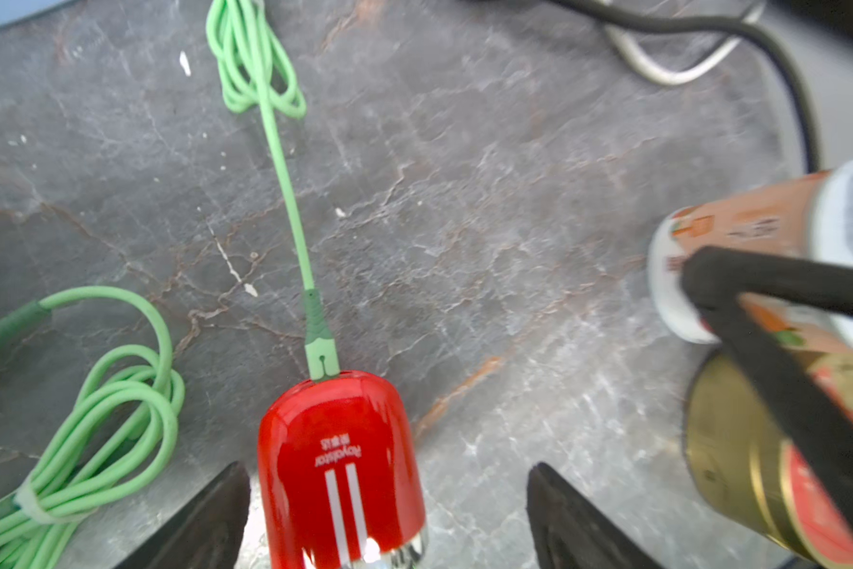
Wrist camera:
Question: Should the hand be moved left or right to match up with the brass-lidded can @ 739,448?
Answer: The answer is right.

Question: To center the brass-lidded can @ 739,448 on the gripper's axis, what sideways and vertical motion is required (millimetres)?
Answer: In the gripper frame, pointing the fingers straight at the brass-lidded can @ 739,448 calls for a shift of 172 mm to the right and 48 mm down.

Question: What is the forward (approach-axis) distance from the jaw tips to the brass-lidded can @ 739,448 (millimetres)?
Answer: Around 46 mm forward.

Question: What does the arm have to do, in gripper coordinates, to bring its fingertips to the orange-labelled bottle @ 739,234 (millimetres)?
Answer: The gripper should go 157 mm to the right, 45 mm up and 77 mm forward.

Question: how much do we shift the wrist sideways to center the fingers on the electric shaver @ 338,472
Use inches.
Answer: Something like 0.7 in to the left.

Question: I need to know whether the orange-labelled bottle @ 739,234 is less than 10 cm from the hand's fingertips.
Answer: nope

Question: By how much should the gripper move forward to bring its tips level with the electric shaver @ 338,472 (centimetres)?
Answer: Approximately 0.6 cm.

